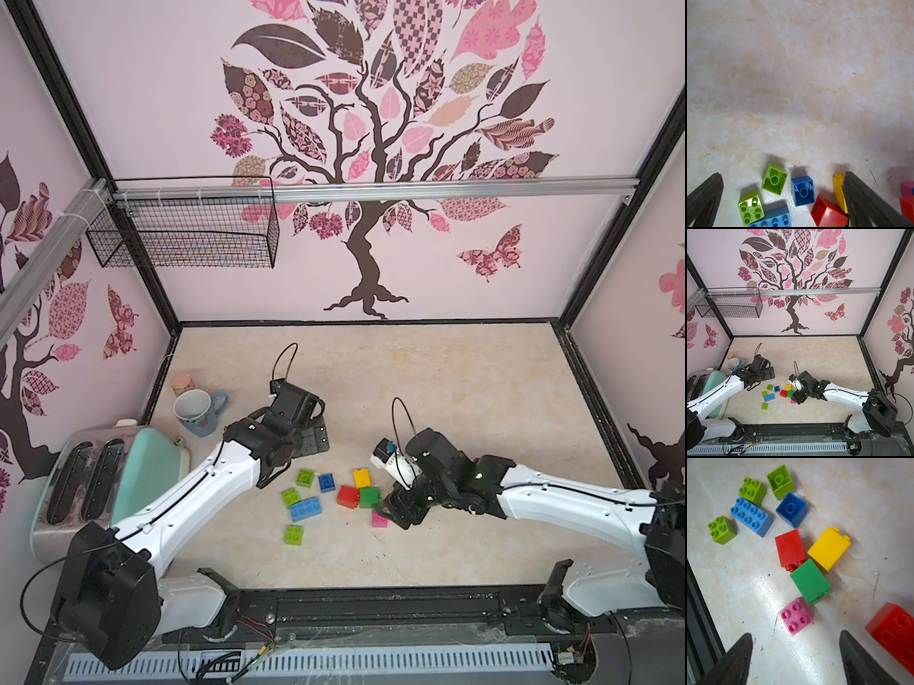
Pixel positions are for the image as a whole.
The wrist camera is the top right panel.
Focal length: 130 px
**Is the lime brick @ 774,179 nearer to the camera than point 903,181, or the other way round?**
lime brick @ 774,179

**How far is the lime brick @ 774,179 to point 901,106, in mm?**
288

**depth check: point 901,106 vs point 756,63, which is farther**
point 901,106

**Please compare point 711,190 and point 696,56 and say which is nearer to the camera.**
point 711,190

**Estimate how far from the lens point 842,209 is. Give it in mm.**
216

**How far does point 732,107 lie from the point of view of this shot, in mm?**
202

**Judging from the image, how far is point 696,56 from point 756,63, in mm?**
103

